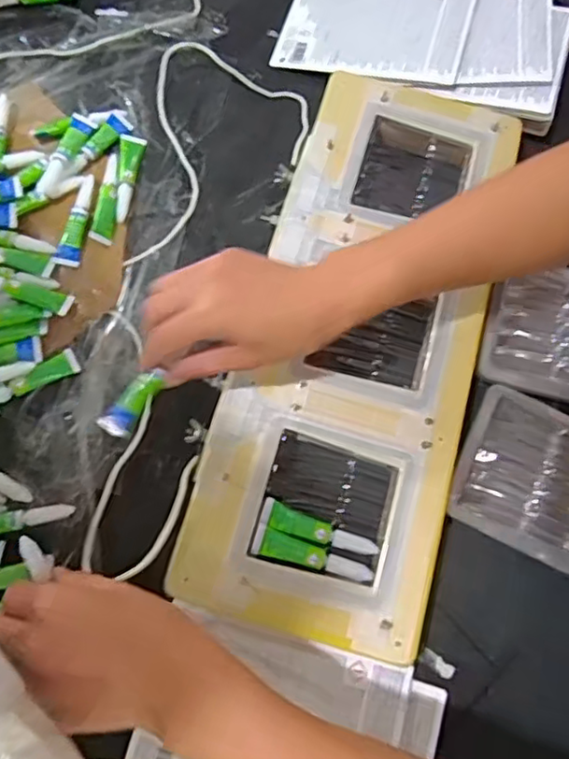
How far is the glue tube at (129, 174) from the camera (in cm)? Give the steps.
Edges: (138, 137), (117, 223)
Real size ≈ 7.5 cm
Size in pixels = √((138 - 117)² + (223 - 137)²) = 89 px
Focal length ≈ 610 px
Depth = focal length × real size / size in pixels = 610 × 7.5 / 89 = 51.4 cm
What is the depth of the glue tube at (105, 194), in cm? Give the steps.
Edges: (116, 153), (97, 242)
Real size ≈ 7.5 cm
Size in pixels = √((116 - 97)² + (242 - 153)²) = 91 px
Depth = focal length × real size / size in pixels = 610 × 7.5 / 91 = 50.3 cm
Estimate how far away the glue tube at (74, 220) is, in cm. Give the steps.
Edges: (85, 176), (65, 266)
Real size ≈ 7.5 cm
Size in pixels = √((85 - 65)² + (266 - 176)²) = 92 px
Depth = focal length × real size / size in pixels = 610 × 7.5 / 92 = 49.7 cm
